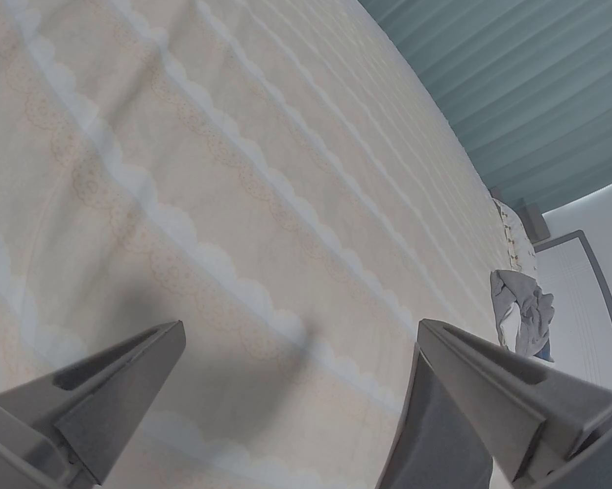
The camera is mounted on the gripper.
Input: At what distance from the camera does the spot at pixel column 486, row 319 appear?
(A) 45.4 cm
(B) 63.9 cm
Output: A
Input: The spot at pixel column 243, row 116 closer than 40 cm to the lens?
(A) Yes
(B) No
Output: A
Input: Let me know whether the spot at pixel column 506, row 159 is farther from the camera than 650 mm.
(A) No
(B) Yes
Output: B
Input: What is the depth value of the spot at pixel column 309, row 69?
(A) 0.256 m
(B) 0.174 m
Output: A
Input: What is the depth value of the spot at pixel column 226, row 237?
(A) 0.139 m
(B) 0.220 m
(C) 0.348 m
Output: A
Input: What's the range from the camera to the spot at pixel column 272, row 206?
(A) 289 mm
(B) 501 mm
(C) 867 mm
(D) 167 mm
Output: D
